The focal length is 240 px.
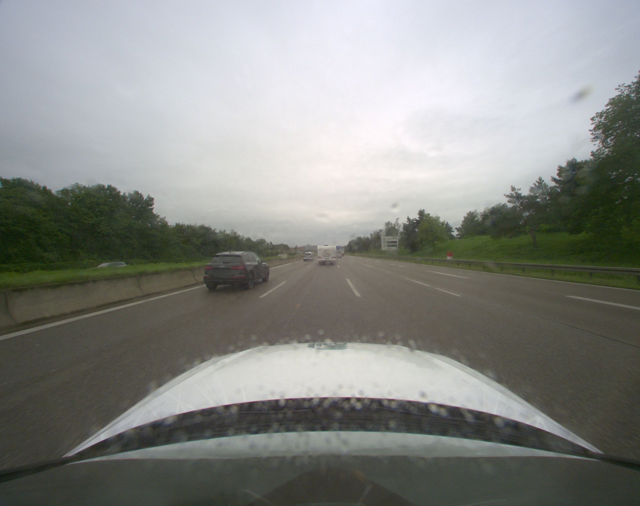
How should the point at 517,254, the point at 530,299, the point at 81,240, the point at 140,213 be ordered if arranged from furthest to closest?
the point at 140,213 > the point at 81,240 > the point at 517,254 > the point at 530,299

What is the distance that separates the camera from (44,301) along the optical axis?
19.2 ft

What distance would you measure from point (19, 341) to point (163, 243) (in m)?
57.5

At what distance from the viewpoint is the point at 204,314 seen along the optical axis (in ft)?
20.0

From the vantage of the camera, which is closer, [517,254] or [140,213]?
[517,254]

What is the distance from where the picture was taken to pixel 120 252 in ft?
138

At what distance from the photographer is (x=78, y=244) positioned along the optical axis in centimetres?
3835

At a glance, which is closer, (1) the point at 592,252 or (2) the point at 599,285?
(2) the point at 599,285

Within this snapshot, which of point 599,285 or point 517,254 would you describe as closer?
point 599,285

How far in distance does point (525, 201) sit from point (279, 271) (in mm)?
30961

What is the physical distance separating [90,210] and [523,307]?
5594cm

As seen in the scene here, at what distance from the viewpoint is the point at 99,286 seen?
23.8 feet

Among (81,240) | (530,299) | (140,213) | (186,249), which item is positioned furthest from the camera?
(186,249)

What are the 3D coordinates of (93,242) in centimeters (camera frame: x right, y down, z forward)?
(-3947, -154, 4101)

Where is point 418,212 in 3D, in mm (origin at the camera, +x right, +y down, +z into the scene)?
(25889, -10544, 66073)

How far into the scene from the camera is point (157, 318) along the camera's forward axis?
5750mm

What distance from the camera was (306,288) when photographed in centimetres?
1057

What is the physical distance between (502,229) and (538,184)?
6387mm

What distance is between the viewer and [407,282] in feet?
39.4

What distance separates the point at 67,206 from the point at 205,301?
51853 millimetres

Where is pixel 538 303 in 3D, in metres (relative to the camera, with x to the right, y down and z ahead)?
(6.18, 1.48, 6.92)

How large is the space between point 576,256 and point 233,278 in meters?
29.7

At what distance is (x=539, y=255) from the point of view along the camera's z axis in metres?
25.7
